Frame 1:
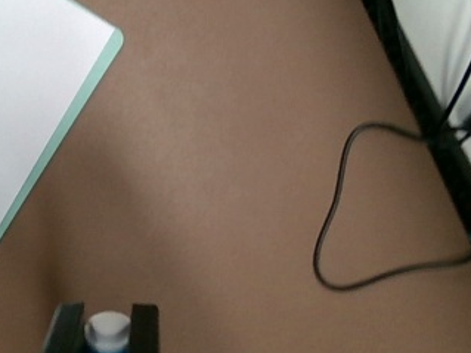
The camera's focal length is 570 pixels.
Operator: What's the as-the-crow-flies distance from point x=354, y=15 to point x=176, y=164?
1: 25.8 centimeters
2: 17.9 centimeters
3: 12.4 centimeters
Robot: 2
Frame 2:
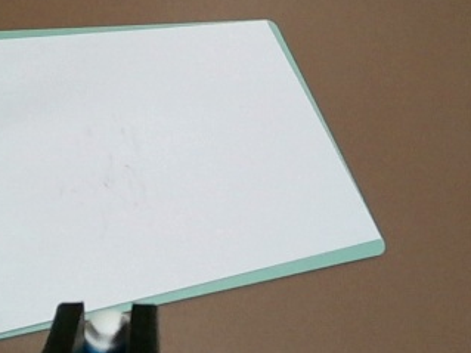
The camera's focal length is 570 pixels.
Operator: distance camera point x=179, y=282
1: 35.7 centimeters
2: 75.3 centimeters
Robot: 1
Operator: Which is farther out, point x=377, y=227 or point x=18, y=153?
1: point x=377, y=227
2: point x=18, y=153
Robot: 1
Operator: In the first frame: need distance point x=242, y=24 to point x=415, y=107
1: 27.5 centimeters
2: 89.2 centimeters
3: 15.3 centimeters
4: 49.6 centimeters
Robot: 3
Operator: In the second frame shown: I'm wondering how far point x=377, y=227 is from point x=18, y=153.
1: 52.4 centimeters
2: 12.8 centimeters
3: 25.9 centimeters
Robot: 3
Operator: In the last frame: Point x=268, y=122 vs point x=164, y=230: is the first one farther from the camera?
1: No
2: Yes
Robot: 2
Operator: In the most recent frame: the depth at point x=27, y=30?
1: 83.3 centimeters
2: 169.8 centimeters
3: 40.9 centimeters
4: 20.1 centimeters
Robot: 3
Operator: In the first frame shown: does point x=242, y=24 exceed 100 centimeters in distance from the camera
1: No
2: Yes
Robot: 1
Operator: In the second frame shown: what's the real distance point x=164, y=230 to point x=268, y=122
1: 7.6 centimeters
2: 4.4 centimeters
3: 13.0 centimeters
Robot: 3
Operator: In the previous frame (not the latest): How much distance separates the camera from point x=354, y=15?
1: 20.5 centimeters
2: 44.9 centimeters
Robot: 2
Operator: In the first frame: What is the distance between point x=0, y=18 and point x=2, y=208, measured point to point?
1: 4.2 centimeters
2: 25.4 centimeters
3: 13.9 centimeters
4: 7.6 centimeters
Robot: 3
